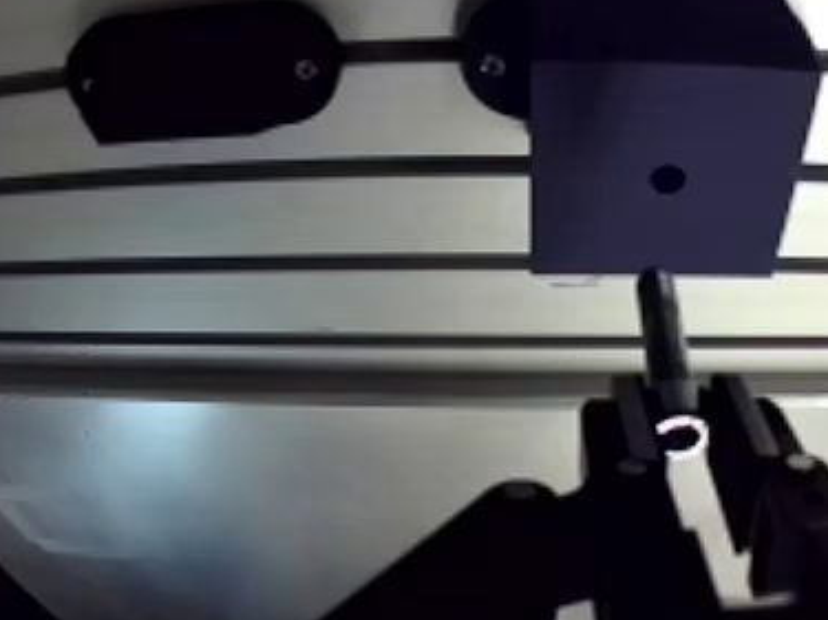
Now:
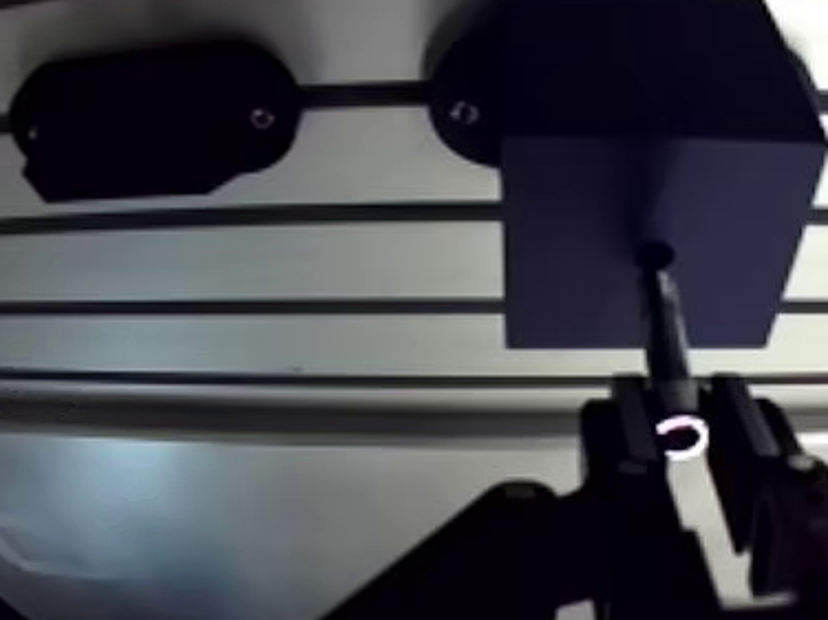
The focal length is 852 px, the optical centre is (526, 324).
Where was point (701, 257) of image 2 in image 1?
[710, 190]
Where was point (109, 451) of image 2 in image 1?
[137, 415]
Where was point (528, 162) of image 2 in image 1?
[555, 94]
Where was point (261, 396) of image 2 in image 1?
[289, 357]
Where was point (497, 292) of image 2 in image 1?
[524, 246]
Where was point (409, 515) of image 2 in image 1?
[429, 483]
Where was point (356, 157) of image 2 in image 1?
[391, 112]
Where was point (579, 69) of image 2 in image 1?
[599, 12]
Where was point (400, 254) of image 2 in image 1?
[429, 209]
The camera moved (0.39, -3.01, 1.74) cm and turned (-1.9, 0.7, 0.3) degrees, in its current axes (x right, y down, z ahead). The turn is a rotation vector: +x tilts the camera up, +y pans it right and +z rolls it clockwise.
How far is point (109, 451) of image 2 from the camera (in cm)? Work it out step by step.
In image 1: (137, 415)
Lens distortion: too large to triangulate
Estimated depth ≈ 39.3 cm
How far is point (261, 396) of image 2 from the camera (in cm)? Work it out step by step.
In image 1: (289, 357)
Lens distortion: too large to triangulate
Estimated depth ≈ 37.9 cm
